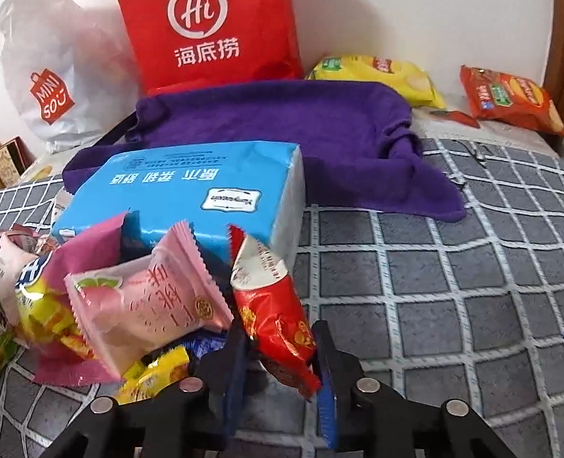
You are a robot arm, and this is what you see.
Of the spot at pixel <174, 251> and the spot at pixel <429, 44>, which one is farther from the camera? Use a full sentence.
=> Between the spot at pixel <429, 44> and the spot at pixel <174, 251>, the object deeper in the scene is the spot at pixel <429, 44>.
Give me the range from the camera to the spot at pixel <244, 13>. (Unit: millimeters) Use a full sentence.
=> The spot at pixel <244, 13> appears at a camera distance of 294 mm.
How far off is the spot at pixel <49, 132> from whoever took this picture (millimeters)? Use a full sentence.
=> In camera coordinates, the spot at pixel <49, 132> has a depth of 388 mm.
